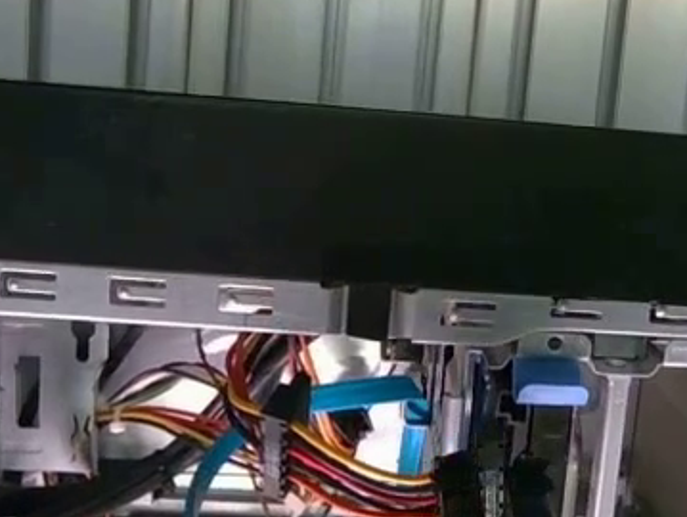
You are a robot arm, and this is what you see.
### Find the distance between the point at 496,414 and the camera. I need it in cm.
About 18.0 cm.

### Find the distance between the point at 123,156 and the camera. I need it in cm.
About 15.4 cm.

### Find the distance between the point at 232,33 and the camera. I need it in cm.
About 31.6 cm.

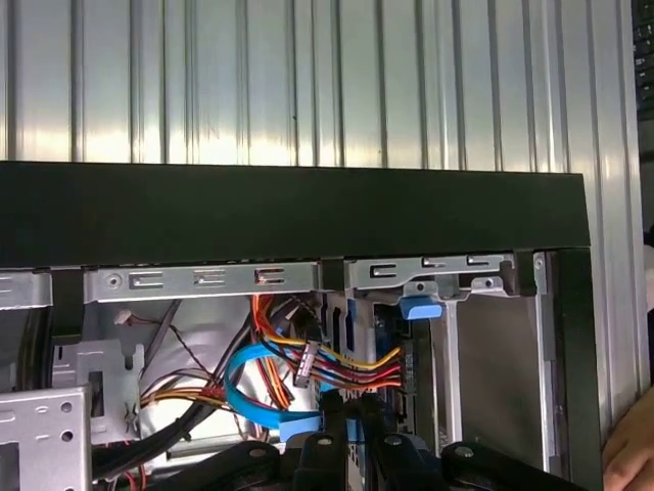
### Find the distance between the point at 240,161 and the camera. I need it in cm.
About 32.2 cm.

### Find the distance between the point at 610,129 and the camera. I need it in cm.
About 41.8 cm.

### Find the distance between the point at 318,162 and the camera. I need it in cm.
About 33.9 cm.

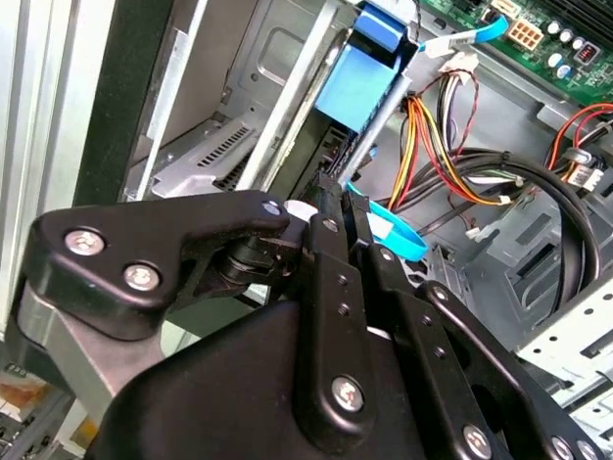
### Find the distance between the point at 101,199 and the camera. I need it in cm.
About 16.9 cm.

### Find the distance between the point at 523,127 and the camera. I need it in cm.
About 28.6 cm.

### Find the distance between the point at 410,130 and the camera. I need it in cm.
About 23.8 cm.

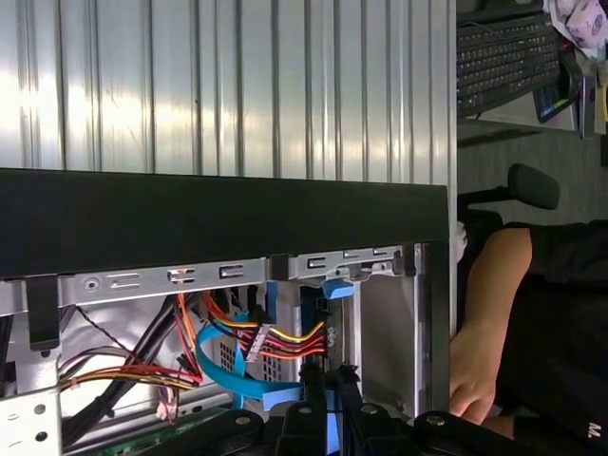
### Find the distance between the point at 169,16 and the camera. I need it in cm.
About 31.2 cm.

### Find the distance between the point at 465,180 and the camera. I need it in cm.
About 174.4 cm.

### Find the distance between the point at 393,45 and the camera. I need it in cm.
About 46.2 cm.

